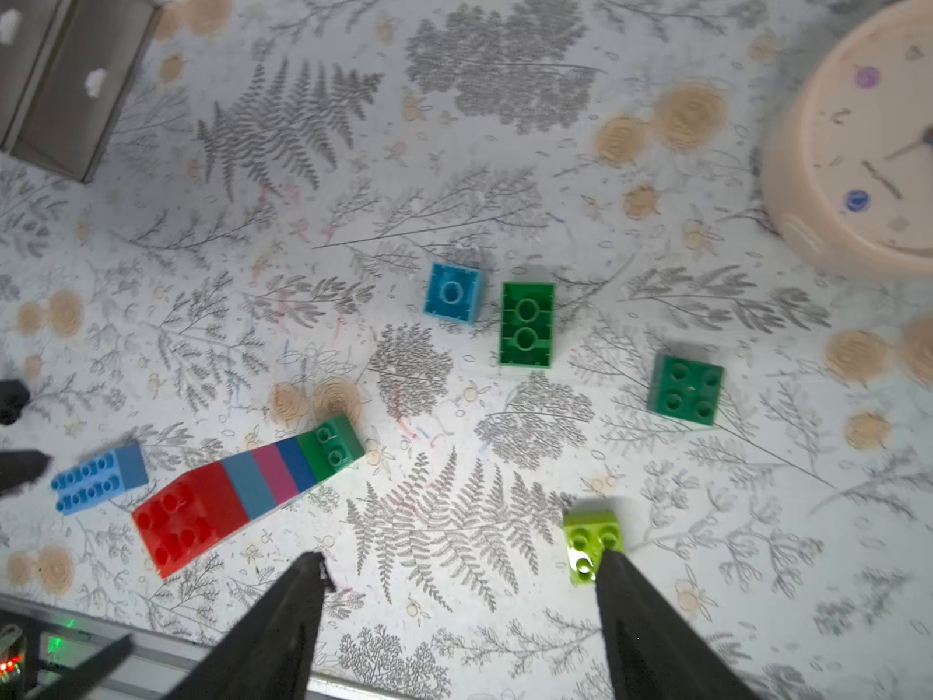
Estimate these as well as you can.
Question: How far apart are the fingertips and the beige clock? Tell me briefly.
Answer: The gap from the gripper tips to the beige clock is around 0.28 meters.

